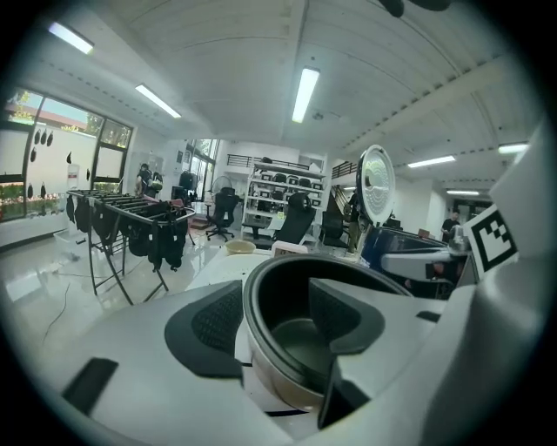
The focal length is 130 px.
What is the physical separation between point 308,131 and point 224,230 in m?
3.195

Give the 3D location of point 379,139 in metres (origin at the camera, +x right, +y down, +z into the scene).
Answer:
(2.434, -1.841, 2.334)

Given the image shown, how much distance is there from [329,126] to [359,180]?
307.1cm

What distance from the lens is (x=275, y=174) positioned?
3.295 metres

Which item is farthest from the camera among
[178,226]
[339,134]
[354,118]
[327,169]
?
[327,169]

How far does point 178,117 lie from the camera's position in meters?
1.932

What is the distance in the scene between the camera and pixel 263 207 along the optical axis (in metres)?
3.461

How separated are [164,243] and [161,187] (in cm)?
279.8

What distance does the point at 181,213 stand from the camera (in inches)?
35.30

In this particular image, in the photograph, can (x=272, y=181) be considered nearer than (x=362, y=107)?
No

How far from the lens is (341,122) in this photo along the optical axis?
2225 mm

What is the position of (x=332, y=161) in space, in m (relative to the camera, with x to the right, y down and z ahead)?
(1.650, -1.648, 3.484)

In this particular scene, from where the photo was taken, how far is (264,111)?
2.288 m

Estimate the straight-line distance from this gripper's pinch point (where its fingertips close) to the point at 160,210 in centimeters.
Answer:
93.3

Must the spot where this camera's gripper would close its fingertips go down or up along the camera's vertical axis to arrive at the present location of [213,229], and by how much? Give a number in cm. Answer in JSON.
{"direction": "down", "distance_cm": 22.5}

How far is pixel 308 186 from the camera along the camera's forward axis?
3.229m

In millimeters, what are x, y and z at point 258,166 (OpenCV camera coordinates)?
(-477, -1338, 3278)

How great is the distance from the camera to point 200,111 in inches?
87.29

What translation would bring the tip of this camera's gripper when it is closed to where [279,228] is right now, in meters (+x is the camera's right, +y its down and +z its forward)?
(0.061, 0.161, 2.509)

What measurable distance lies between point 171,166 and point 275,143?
133.66 inches

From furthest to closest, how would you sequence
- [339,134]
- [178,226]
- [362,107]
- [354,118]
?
[339,134], [354,118], [362,107], [178,226]

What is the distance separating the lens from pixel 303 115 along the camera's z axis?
1839mm

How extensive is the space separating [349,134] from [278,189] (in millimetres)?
2237

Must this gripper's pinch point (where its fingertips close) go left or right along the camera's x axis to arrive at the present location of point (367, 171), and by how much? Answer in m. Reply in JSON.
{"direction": "right", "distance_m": 0.275}

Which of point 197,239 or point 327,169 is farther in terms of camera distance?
point 327,169

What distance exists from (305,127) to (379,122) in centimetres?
162.7

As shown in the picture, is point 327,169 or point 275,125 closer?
point 275,125
